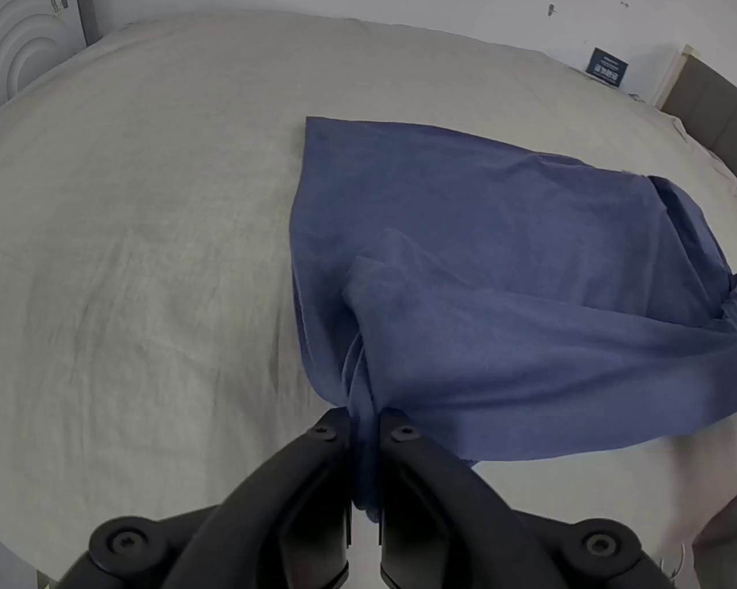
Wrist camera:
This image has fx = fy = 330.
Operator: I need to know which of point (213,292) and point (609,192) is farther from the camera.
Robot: Between point (213,292) and point (609,192), the object deeper in the scene is point (609,192).
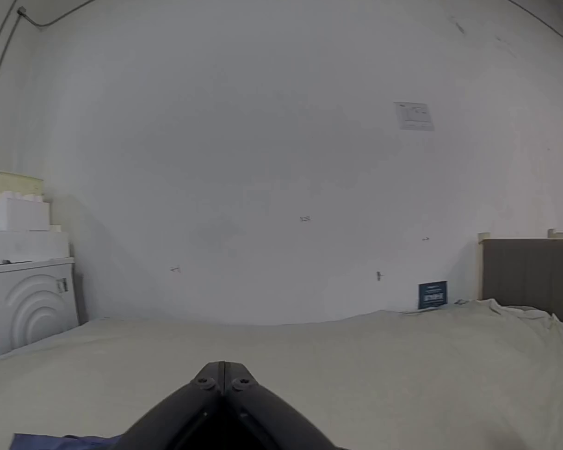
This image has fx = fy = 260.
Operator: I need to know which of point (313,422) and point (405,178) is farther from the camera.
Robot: Between point (313,422) and point (405,178), the object deeper in the scene is point (405,178).
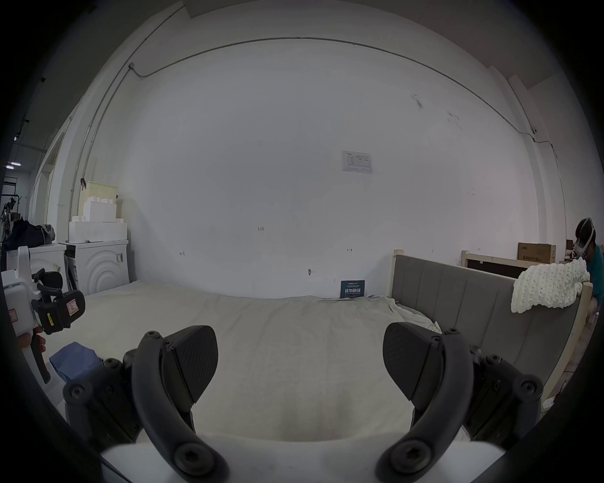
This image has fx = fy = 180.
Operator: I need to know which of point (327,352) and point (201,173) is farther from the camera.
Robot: Between point (327,352) and point (201,173), the object deeper in the scene is point (201,173).
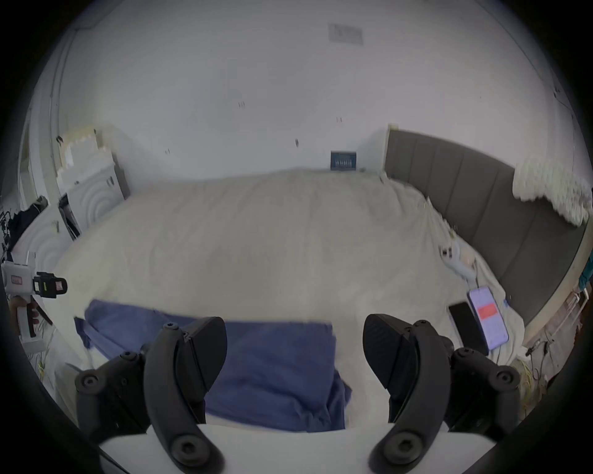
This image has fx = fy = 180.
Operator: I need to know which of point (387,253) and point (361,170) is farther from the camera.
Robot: Between point (387,253) and point (361,170), the object deeper in the scene is point (361,170).
